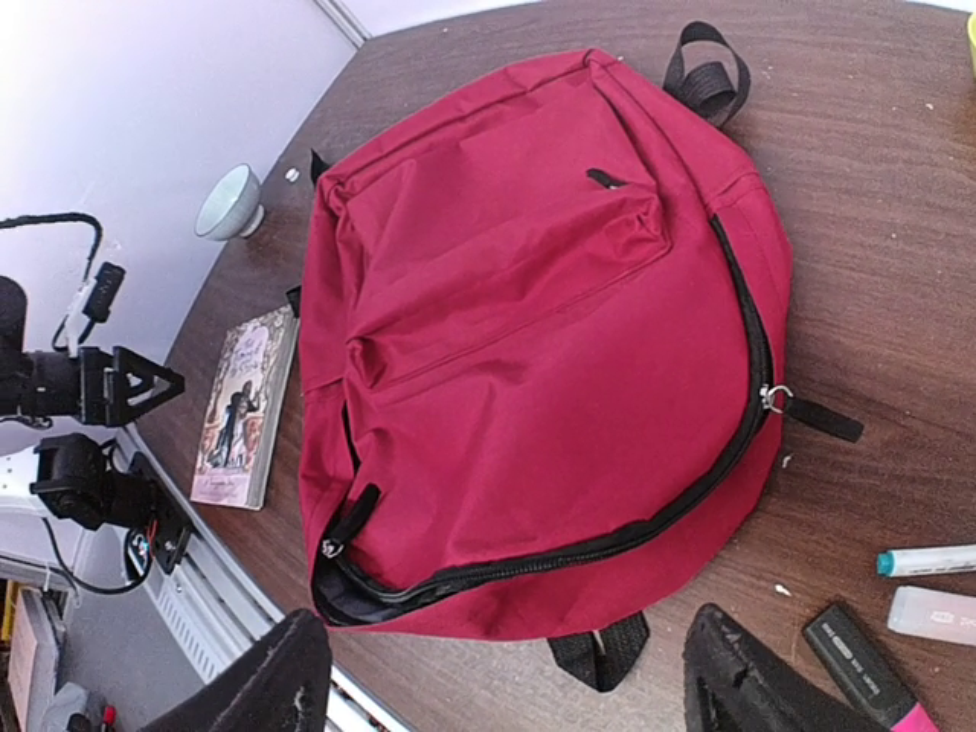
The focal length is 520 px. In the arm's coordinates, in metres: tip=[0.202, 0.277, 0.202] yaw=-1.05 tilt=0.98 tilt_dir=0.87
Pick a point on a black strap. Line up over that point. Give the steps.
Black strap: pixel (604, 659)
Going straight down, the gripper lands at: (670, 610)
Offset right in the picture ≈ -0.037 m
Offset up in the picture ≈ -0.024 m
Picture right, in the arm's axes = (cos(yaw), sin(yaw)) = (cos(-1.05), sin(-1.05)) = (0.498, -0.867)
Picture up, in the arm's axes = (-sin(yaw), cos(yaw)) = (0.867, 0.498)
Move = offset right × picture right + offset up × picture up = -0.037 × (0.498, -0.867) + (-0.024) × (0.867, 0.498) = (-0.039, 0.020) m
New position = tip + move = (0.202, 0.277) + (-0.039, 0.020) = (0.163, 0.297) m
Distance to move = √((-0.039)² + 0.020²) = 0.044 m
Already lined up (within 0.02 m)? 0.044 ≥ 0.02, so no
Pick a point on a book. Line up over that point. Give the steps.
Book: pixel (241, 418)
Going straight down, the gripper lands at: (670, 610)
Offset right in the picture ≈ -0.370 m
Offset up in the picture ≈ 0.172 m
Picture right, in the arm's axes = (cos(yaw), sin(yaw)) = (cos(-1.05), sin(-1.05)) = (0.498, -0.867)
Picture up, in the arm's axes = (-sin(yaw), cos(yaw)) = (0.867, 0.498)
Move = offset right × picture right + offset up × picture up = -0.370 × (0.498, -0.867) + 0.172 × (0.867, 0.498) = (-0.035, 0.406) m
New position = tip + move = (0.202, 0.277) + (-0.035, 0.406) = (0.167, 0.683) m
Distance to move = √((-0.035)² + 0.406²) = 0.408 m
Already lined up (within 0.02 m)? 0.408 ≥ 0.02, so no
